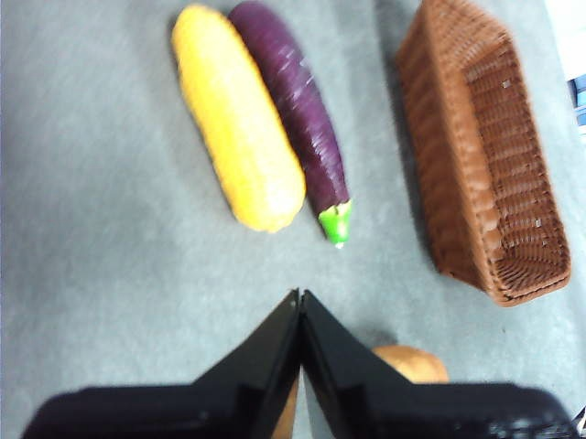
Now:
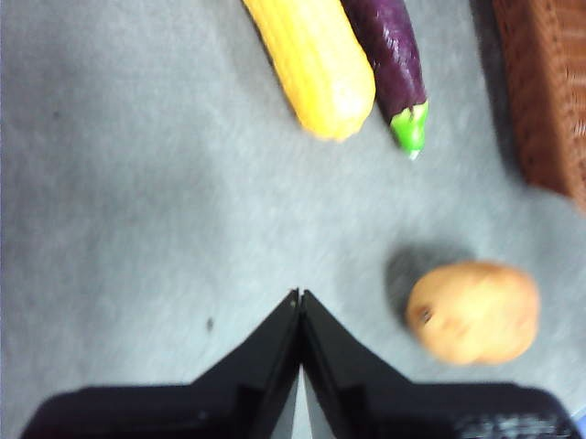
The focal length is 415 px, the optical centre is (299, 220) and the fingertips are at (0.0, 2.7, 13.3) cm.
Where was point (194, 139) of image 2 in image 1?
[131, 229]
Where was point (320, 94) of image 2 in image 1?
[254, 194]
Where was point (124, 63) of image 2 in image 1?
[69, 158]
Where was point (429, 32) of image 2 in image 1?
[353, 139]
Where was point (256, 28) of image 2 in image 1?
[199, 132]
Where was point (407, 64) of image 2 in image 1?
[333, 168]
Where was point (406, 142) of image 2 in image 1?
[333, 233]
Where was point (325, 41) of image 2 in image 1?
[261, 149]
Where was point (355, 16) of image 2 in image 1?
[289, 127]
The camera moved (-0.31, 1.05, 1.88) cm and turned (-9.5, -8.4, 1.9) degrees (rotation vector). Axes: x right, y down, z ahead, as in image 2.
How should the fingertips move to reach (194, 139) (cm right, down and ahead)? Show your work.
In image 1: (131, 229)
Lens distortion: small
Corrected for the turn = (131, 229) rotated by (9.5, 8.4, -1.9) degrees = (197, 165)
Disparity in y = 165 - 139 = 26 px
Pixels from centre = 165 - 220 = -55 px
Depth = (focal length × move down - pixels from centre × move ahead) / disparity = (415 × 1.05 - (-55) × 1.88) / 26 = (435.75 - (-103.4)) / 26 = 539.15 / 26 = 20.7 cm
Right of the camera = (x - centre x) × depth / focal length = (194 - 299) × 20.7 / 415 = -5.2 cm
Down from the camera = (y - centre y) × depth / focal length = (139 - 220) × 20.7 / 415 = -4.0 cm
Offset = (right, down, depth) - fingertips = (-5.2, -4.0, 20.7) - (0.0, 2.7, 13.3) = (-5.2, -6.7, 7.4) cm
Between the fingers? no
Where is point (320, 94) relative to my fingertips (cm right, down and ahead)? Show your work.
In image 1: (254, 194)
Lens distortion: small
Corrected for the turn = (254, 194) rotated by (9.5, 8.4, -1.9) degrees = (313, 124)
Disparity in y = 124 - 94 = 30 px
Pixels from centre = 124 - 220 = -96 px
Depth = (focal length × move down - pixels from centre × move ahead) / disparity = (415 × 1.05 - (-96) × 1.88) / 30 = (435.75 - (-180.48)) / 30 = 616.23 / 30 = 20.5 cm
Right of the camera = (x - centre x) × depth / focal length = (320 - 299) × 20.5 / 415 = 1.0 cm
Down from the camera = (y - centre y) × depth / focal length = (94 - 220) × 20.5 / 415 = -6.2 cm
Offset = (right, down, depth) - fingertips = (1.0, -6.2, 20.5) - (0.0, 2.7, 13.3) = (1.0, -8.9, 7.2) cm
Between the fingers? no
